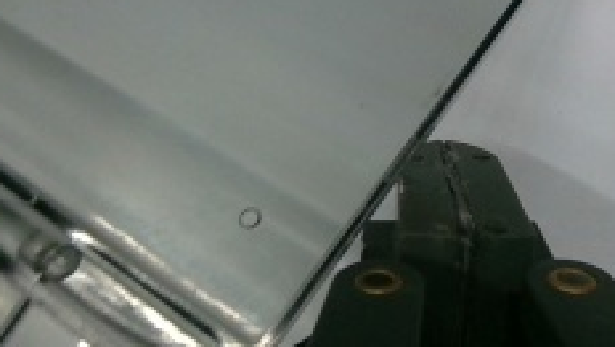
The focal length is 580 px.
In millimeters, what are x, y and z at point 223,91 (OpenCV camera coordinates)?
(-18, -18, 133)

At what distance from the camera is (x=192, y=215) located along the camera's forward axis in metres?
0.127

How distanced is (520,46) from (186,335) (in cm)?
9.0

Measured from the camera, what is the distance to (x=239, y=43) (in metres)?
0.135

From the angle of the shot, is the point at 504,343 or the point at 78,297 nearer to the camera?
the point at 504,343

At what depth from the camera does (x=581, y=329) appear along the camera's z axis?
58 mm

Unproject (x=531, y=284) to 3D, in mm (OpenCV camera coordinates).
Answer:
(27, 13, 67)

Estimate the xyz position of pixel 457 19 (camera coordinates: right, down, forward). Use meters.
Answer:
(0.032, -0.033, 0.121)

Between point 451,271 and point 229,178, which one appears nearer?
point 451,271

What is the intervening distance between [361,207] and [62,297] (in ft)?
0.216

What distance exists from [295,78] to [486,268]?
0.069m

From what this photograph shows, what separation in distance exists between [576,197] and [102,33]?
11.5 centimetres

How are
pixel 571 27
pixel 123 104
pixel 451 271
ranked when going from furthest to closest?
1. pixel 123 104
2. pixel 571 27
3. pixel 451 271

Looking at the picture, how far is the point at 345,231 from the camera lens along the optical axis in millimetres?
117

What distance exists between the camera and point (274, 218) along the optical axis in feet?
0.399

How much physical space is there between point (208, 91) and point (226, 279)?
4.2cm

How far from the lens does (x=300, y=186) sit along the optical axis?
0.122 meters

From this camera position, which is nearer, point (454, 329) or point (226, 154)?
point (454, 329)

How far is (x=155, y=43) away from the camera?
14.1 centimetres

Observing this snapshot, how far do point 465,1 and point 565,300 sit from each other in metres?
0.078

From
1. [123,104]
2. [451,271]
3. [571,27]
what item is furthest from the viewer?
[123,104]

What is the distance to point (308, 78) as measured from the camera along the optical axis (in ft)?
0.419

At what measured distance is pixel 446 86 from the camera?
0.118m
